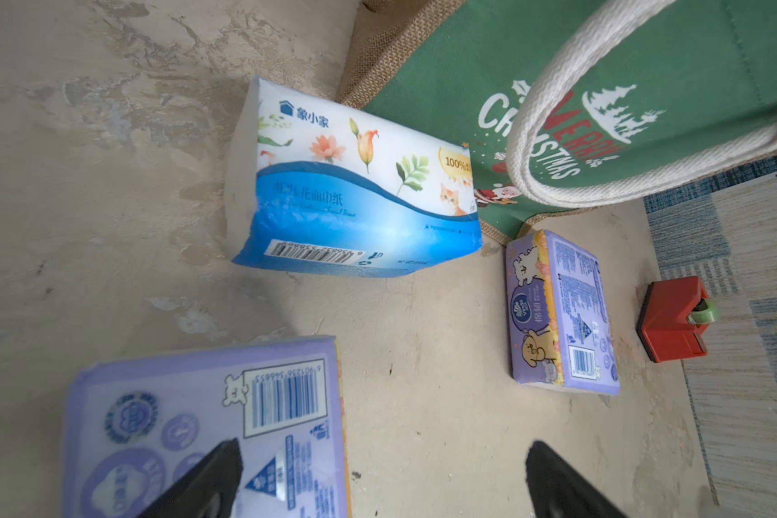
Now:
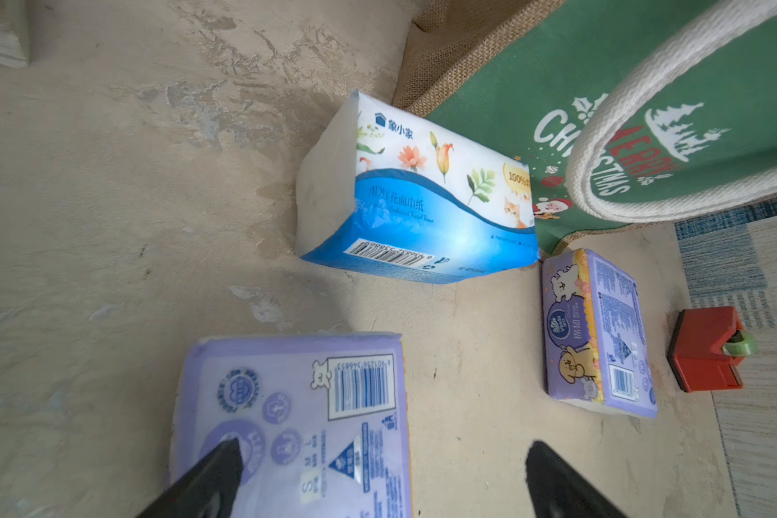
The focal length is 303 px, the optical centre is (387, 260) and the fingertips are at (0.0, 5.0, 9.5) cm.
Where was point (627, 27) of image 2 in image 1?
[553, 6]
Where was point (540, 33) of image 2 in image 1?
[470, 11]
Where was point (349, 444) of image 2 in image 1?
[269, 461]
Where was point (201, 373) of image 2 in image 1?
[85, 403]
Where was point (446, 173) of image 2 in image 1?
[369, 162]
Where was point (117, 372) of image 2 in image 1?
[14, 404]
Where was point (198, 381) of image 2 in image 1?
[81, 412]
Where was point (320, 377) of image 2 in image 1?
[234, 393]
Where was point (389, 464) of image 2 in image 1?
[319, 476]
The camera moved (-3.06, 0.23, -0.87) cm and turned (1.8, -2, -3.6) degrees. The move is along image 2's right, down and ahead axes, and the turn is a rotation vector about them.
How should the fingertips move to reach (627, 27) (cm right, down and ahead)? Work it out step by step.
Match in image 1: (553, 6)
Lens distortion: small
Corrected for the turn = (553, 6) rotated by (-1.8, 2, 3.6) degrees = (578, 28)
Parallax in x = 578 − 627 = -49 px
Pixels from centre = 578 − 387 = 191 px
Depth = (focal length × move right − pixels from centre × move ahead) / parallax = (303 × (-3.06) − 191 × (-0.87)) / (-49) = (-927.18 − (-166.17)) / (-49) = -761.01 / (-49) = 15.5 cm
Right of the camera ≈ 12.4 cm
Down from the camera ≈ -11.2 cm
From the fingertips = (right, down, depth) − fingertips = (12.4, -11.2, 15.5) − (0.0, 5.0, 9.5) = (12.4, -16.2, 6.0) cm
Between the fingers? no
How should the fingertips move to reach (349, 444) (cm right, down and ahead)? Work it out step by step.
Match in image 1: (269, 461)
Lens distortion: small
Corrected for the turn = (269, 461) rotated by (-1.8, 2, 3.6) degrees = (266, 464)
Parallax in x = 266 − 349 = -83 px
Pixels from centre = 266 − 387 = -121 px
Depth = (focal length × move right − pixels from centre × move ahead) / parallax = (303 × (-3.06) − (-121) × (-0.87)) / (-83) = (-927.18 − 105.27) / (-83) = -1032.45 / (-83) = 12.4 cm
Right of the camera ≈ -1.6 cm
Down from the camera ≈ 7.1 cm
From the fingertips = (right, down, depth) − fingertips = (-1.6, 7.1, 12.4) − (0.0, 5.0, 9.5) = (-1.6, 2.1, 2.9) cm
Between the fingers? no
